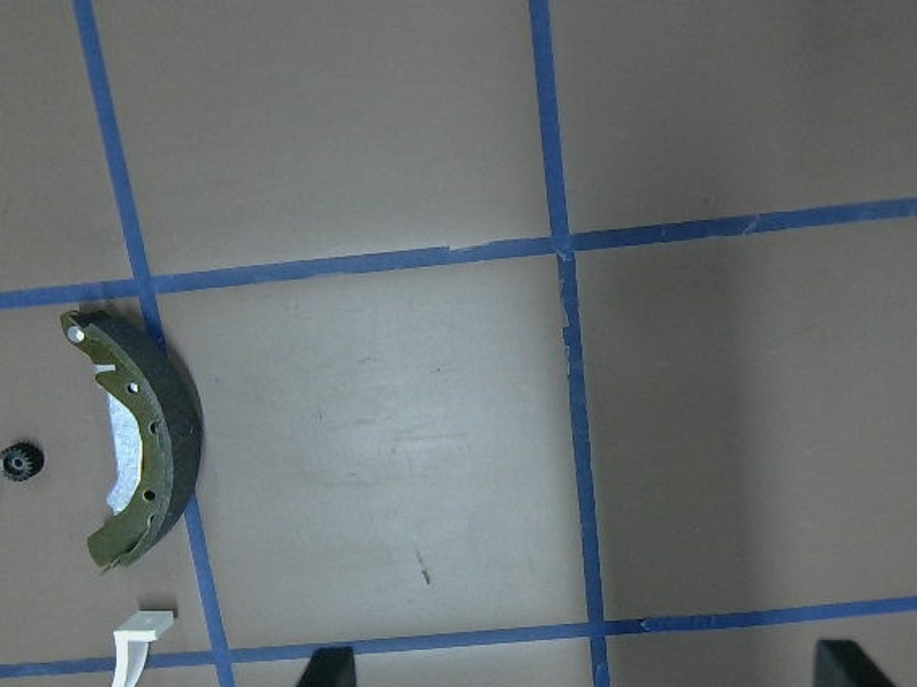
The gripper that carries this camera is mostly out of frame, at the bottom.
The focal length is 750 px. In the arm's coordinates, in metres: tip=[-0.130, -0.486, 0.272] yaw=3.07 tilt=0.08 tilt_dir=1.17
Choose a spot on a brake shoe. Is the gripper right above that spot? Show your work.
Brake shoe: pixel (138, 438)
Spot straight below the gripper: (558, 400)
Offset right in the picture: about -0.244 m
Offset up in the picture: about -0.017 m
Picture right, in the arm's axes = (cos(yaw), sin(yaw)) = (cos(3.07), sin(3.07)) = (-0.997, 0.072)
Picture up, in the arm's axes = (-sin(yaw), cos(yaw)) = (-0.072, -0.997)
Move = offset right * picture right + offset up * picture up = -0.244 * (-0.997, 0.072) + (-0.017) * (-0.072, -0.997) = (0.244, -0.001) m
New position = tip + move = (-0.130, -0.486) + (0.244, -0.001) = (0.114, -0.487) m
Length of the move = sqrt(0.244^2 + (-0.001)^2) = 0.244 m
Lined up (within 0.02 m)? 0.244 >= 0.02, so no
